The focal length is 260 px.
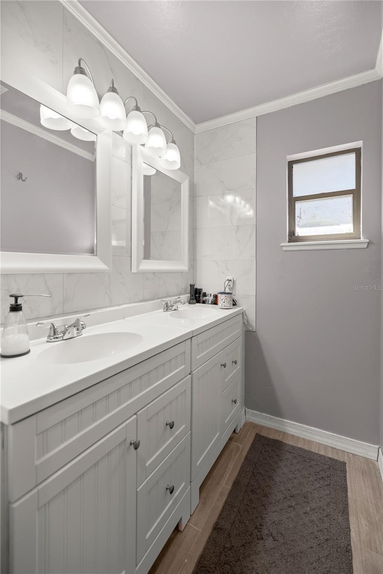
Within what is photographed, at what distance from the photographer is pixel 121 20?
52.2 inches

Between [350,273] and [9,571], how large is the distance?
2021 millimetres

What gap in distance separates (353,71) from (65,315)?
2.29m

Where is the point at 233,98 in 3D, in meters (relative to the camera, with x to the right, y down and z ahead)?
(0.31, -1.42, 1.94)

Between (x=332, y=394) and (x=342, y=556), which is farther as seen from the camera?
(x=332, y=394)

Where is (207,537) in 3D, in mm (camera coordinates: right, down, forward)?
(75, 1142, 1176)

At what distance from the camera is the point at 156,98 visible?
1.84 m

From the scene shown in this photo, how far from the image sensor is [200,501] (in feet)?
4.50

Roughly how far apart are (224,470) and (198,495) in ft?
0.90

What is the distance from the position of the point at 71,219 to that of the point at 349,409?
2.12 metres

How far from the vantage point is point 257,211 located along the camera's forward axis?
2055mm

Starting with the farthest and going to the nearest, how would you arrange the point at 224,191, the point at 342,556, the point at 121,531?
the point at 224,191
the point at 342,556
the point at 121,531

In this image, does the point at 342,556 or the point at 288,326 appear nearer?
the point at 342,556

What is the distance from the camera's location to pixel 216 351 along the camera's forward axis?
5.08ft

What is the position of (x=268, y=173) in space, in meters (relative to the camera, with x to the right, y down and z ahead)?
(0.60, -0.89, 2.01)

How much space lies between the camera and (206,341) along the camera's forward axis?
1407mm

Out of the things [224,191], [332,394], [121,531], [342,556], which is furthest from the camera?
[224,191]

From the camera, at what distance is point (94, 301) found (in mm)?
1371

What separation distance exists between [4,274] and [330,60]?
2.16m

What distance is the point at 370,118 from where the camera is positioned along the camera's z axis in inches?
66.6

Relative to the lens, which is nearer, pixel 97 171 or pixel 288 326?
pixel 97 171

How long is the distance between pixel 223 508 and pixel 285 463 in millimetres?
547

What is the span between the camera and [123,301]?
1.57 metres
